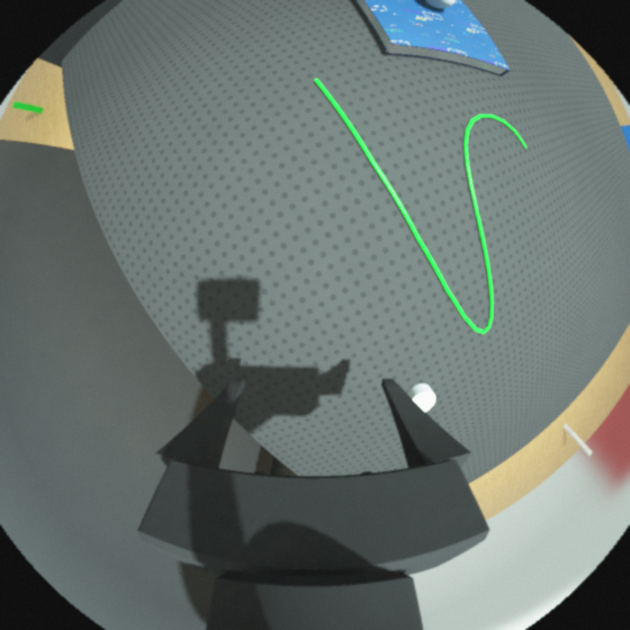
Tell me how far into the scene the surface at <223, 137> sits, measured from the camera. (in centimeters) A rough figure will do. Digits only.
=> 14
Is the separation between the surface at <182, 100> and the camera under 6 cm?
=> No
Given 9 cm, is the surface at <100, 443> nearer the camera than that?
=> No
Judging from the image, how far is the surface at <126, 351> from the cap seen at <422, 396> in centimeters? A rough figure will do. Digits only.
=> 46
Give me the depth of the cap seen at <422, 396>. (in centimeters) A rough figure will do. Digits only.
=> 20
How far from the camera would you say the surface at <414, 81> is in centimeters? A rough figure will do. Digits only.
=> 12
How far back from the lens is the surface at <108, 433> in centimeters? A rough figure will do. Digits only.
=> 22
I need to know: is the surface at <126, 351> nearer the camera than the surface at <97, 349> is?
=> No
